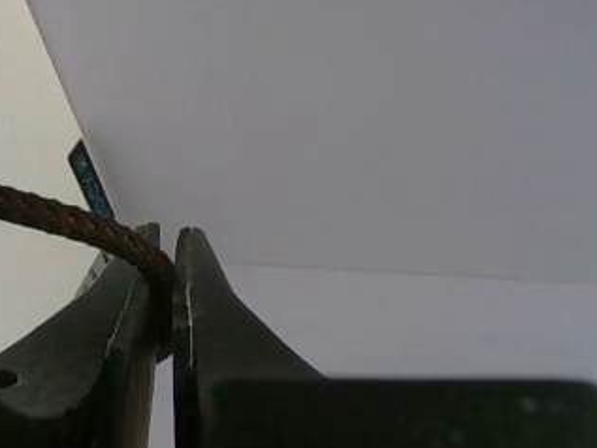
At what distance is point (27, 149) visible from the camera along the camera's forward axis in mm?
633

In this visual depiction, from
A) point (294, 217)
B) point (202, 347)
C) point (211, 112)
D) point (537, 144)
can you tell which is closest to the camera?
point (202, 347)

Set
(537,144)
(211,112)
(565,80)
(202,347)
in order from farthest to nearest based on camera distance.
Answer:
(211,112)
(537,144)
(565,80)
(202,347)

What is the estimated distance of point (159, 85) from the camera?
2.183ft

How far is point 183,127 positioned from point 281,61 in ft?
0.420

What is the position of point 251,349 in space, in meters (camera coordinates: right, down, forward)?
(-0.006, 0.014, 0.087)

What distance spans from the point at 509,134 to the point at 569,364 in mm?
202

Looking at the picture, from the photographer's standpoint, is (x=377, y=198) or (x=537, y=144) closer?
(x=537, y=144)

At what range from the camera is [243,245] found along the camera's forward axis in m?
0.790

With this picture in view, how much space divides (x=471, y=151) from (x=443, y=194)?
5.5cm

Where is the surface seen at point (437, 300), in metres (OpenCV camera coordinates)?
(0.130, 0.071, 0.736)

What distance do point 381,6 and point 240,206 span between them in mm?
265

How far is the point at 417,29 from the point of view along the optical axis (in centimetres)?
57.7

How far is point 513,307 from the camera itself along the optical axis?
2.350ft

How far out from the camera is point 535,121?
0.613 meters

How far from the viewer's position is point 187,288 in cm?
10.6

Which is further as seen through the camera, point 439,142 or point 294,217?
point 294,217

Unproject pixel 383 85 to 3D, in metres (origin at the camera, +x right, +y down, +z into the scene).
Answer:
(0.069, -0.115, 0.619)

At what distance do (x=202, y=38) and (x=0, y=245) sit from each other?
248 millimetres

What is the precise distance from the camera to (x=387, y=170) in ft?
2.229

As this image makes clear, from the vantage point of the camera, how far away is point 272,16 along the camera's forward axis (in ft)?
1.947

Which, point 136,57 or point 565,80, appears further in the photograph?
point 136,57

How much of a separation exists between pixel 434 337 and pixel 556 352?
10.2 centimetres
